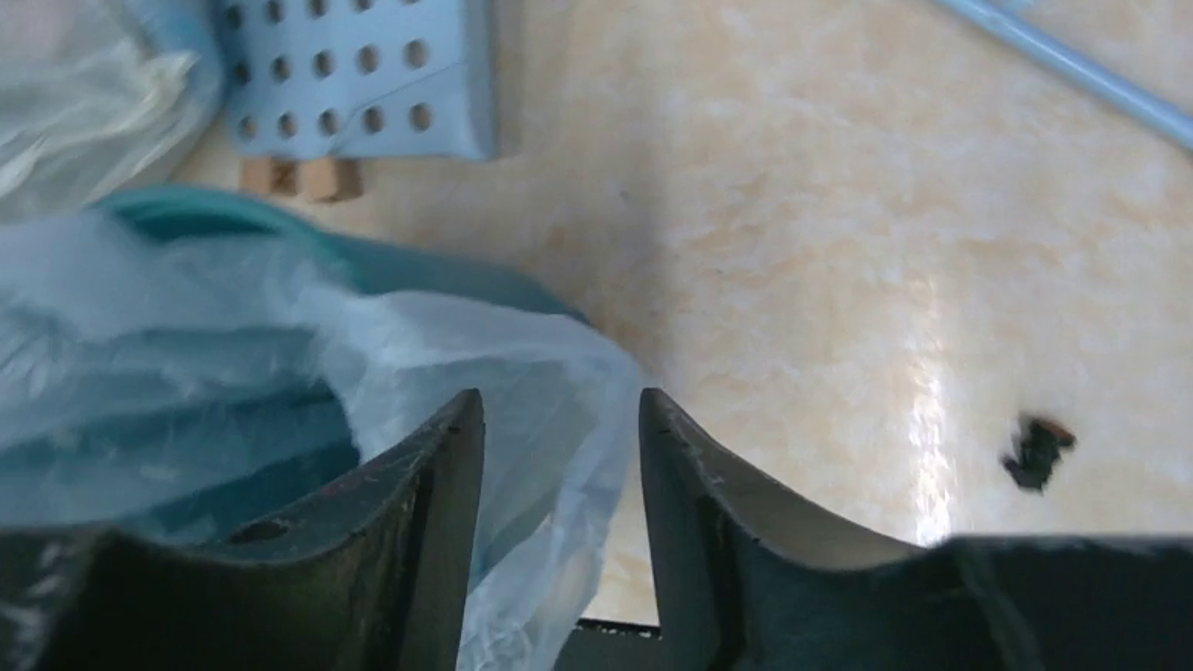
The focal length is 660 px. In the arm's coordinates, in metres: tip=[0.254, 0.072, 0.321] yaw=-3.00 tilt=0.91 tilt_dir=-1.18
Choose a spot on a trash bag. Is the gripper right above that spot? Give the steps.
Trash bag: at (106, 330)
Where the gripper would land: (709, 341)
Error right in the picture ≈ -0.173 m
Error up in the picture ≈ 0.013 m
Picture right, in the arm's axes = (cos(yaw), sin(yaw)) = (cos(-3.00), sin(-3.00)) = (-0.990, -0.141)
Picture up, in the arm's axes = (-sin(yaw), cos(yaw)) = (0.141, -0.990)
Move = error right × picture right + error up × picture up = -0.173 × (-0.990, -0.141) + 0.013 × (0.141, -0.990) = (0.173, 0.012) m
Target = tip + move = (0.254, 0.072) + (0.173, 0.012) = (0.427, 0.084) m
Distance to move = √(0.173² + 0.012²) = 0.173 m
Lined up (within 0.02 m)? 0.173 ≥ 0.02, so no
